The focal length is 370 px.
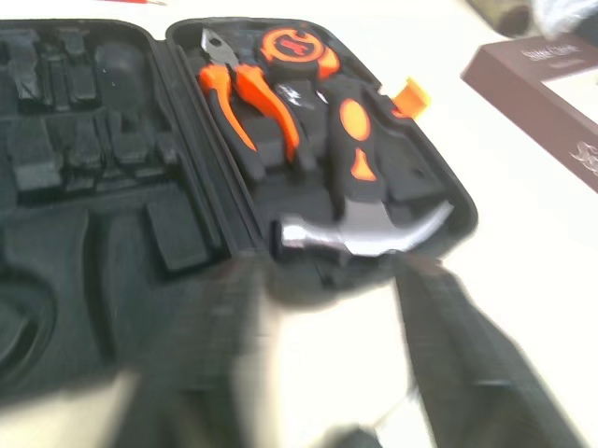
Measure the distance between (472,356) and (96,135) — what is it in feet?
0.745

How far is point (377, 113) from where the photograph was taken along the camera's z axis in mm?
265

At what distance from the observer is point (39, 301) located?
0.155 m

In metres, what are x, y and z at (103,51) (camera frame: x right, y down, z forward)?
(-0.143, -0.125, 0.266)

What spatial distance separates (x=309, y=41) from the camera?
0.303m

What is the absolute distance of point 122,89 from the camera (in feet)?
0.796

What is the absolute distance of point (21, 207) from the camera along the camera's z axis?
0.181 metres

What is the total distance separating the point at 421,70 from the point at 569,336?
28.0 centimetres

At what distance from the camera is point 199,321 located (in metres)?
0.069

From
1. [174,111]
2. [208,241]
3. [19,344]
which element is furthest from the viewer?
[174,111]

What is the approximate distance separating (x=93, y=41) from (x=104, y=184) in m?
0.141

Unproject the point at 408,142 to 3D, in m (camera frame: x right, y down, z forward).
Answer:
(0.077, -0.057, 0.256)

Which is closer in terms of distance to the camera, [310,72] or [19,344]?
[19,344]

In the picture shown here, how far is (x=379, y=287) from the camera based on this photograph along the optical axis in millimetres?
209

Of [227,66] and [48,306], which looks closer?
[48,306]

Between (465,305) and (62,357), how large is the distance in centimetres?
15.1

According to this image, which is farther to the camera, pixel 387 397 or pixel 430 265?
pixel 387 397

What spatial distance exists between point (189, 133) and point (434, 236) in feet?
0.517

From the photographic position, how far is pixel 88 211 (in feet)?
0.611

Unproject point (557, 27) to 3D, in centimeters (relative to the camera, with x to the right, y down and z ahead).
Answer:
(26.8, -20.4, 37.7)

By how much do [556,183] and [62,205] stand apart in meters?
0.352

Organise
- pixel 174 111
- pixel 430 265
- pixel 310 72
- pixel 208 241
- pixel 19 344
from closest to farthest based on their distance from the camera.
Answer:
pixel 430 265
pixel 19 344
pixel 208 241
pixel 174 111
pixel 310 72

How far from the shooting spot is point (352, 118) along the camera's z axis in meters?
0.248
